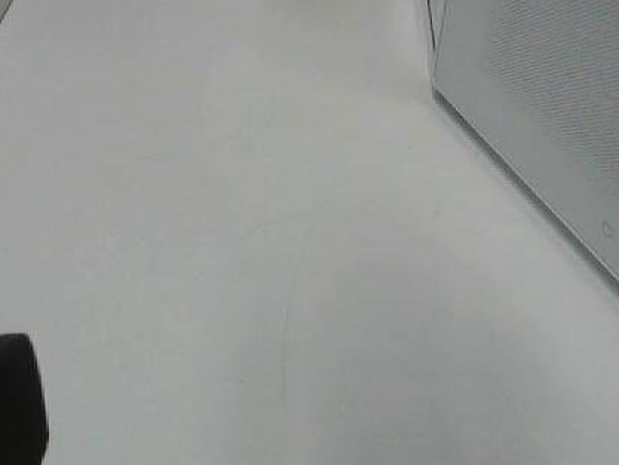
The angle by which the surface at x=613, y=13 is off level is 90°.
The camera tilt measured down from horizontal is 51°.
